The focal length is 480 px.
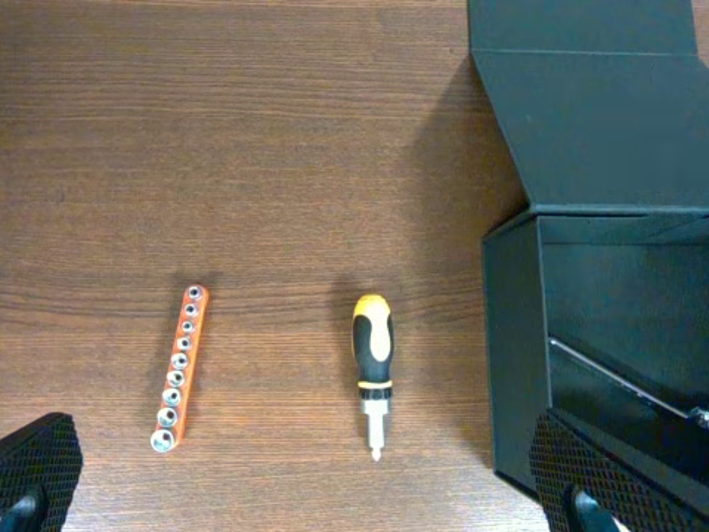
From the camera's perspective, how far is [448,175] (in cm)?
40.6

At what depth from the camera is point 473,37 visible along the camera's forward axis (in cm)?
43.0

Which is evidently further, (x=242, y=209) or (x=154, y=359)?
(x=242, y=209)

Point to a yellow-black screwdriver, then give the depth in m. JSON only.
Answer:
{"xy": [374, 362], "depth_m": 0.344}

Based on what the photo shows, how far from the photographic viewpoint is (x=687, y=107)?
0.403 metres

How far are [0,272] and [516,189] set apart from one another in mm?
419

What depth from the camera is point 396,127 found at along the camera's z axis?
1.336 ft

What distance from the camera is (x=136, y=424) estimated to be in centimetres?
34.2

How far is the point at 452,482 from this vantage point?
0.365 m

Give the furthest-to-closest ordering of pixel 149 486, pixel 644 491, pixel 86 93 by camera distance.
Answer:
1. pixel 86 93
2. pixel 149 486
3. pixel 644 491

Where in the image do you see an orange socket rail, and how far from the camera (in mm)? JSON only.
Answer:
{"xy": [182, 367], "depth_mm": 337}

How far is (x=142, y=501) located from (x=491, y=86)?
1.369 feet

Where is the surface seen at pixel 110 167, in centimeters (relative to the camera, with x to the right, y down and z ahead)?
(-19.9, -8.0, 37.2)

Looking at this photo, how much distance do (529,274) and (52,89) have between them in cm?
40.0

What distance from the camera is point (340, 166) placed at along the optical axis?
39.5 centimetres

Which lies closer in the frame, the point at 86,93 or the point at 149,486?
the point at 149,486

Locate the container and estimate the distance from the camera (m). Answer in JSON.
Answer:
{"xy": [513, 355], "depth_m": 0.344}

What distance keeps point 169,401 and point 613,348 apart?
1.126 feet

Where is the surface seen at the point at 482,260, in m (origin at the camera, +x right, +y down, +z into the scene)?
(0.101, -0.004, 0.396)

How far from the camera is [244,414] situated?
35.3 centimetres
